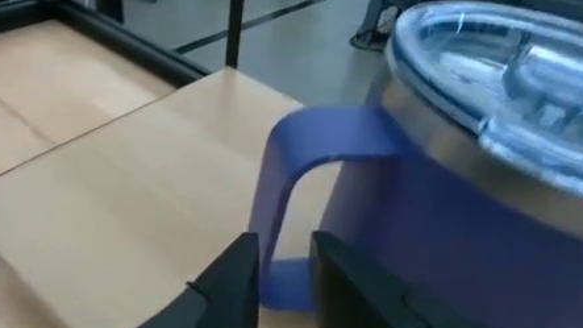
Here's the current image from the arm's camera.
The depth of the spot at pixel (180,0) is 2.644m.
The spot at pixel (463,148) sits 0.108m from the camera.
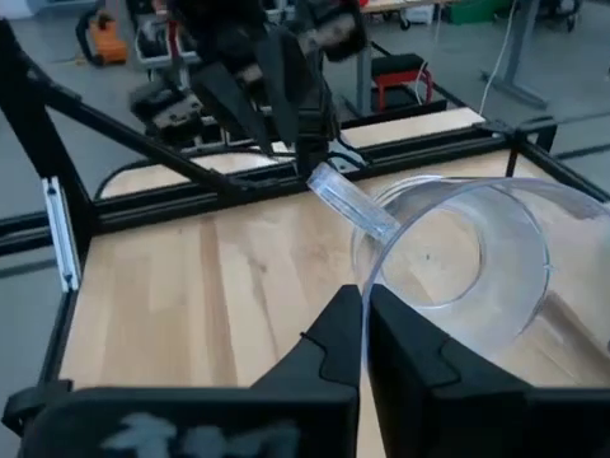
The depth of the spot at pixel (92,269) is 0.571m.
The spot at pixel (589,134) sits 2.364m from the camera.
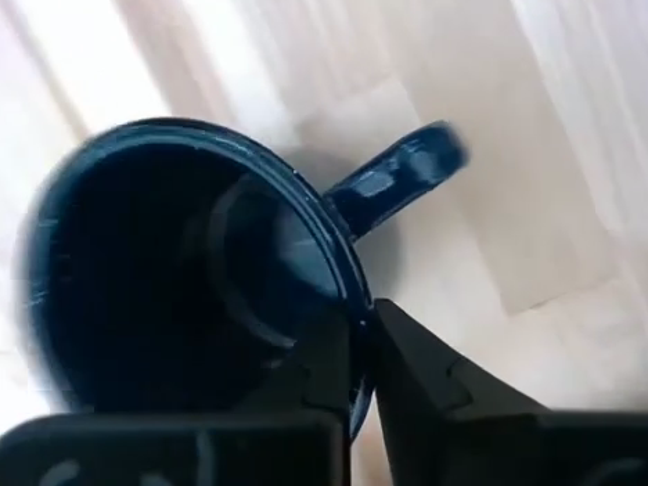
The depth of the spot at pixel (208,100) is 0.190m.
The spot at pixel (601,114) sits 0.170m from the camera.
